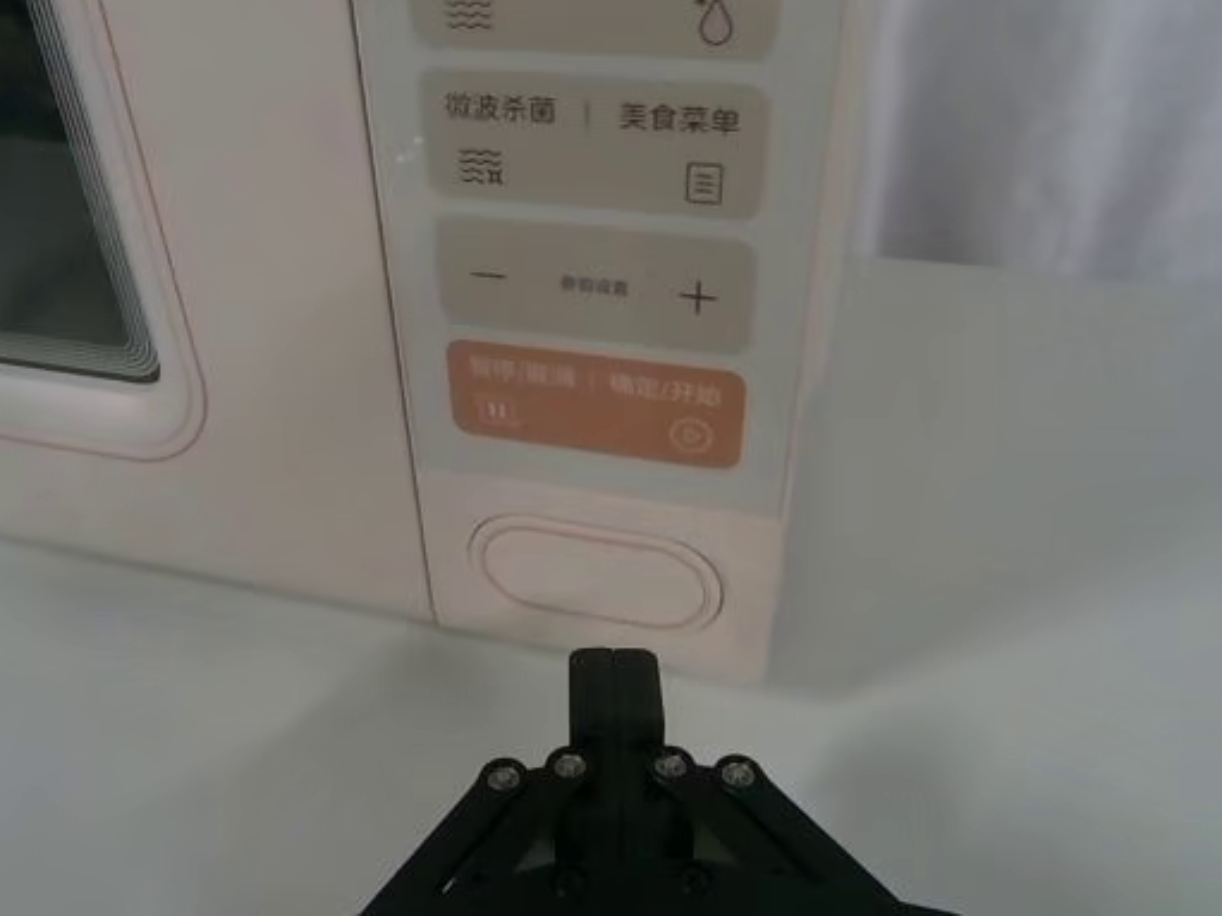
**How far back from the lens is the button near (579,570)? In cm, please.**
21.0 centimetres

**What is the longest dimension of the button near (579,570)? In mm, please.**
56 millimetres

